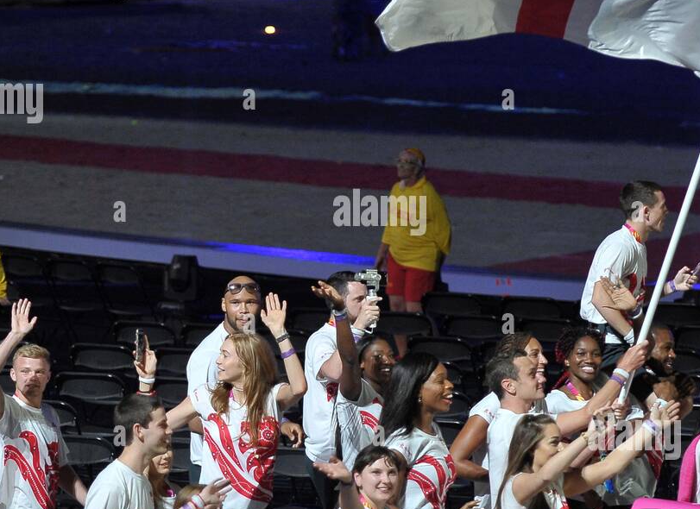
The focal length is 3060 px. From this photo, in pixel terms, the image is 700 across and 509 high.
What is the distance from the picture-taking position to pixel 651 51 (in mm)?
16110

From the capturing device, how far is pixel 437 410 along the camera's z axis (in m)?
14.1

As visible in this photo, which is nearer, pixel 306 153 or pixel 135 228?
pixel 135 228

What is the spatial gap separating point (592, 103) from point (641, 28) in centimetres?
2827

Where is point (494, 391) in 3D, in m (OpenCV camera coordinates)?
(0.70, 0.66, 14.80)

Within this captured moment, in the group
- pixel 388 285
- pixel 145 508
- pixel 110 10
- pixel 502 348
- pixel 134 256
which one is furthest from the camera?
pixel 110 10

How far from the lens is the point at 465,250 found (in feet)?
101

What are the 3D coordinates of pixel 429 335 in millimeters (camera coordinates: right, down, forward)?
(552, 561, 21277)

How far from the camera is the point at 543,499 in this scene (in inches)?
509

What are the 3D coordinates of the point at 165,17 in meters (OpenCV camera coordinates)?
(-3.48, -4.46, 57.63)

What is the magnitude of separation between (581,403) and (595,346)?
0.97 ft

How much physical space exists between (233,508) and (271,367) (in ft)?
2.28

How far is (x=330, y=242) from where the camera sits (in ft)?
102

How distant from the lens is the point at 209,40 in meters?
52.7

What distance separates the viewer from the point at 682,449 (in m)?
18.5

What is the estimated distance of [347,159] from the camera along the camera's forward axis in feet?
124

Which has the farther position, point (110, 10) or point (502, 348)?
point (110, 10)

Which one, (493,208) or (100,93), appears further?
(100,93)

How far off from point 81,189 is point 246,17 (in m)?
22.2

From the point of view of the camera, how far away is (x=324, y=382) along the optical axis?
622 inches

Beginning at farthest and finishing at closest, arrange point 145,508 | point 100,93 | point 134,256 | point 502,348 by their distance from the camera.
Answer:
1. point 100,93
2. point 134,256
3. point 502,348
4. point 145,508

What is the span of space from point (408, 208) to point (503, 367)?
899cm

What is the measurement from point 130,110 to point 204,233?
479 inches
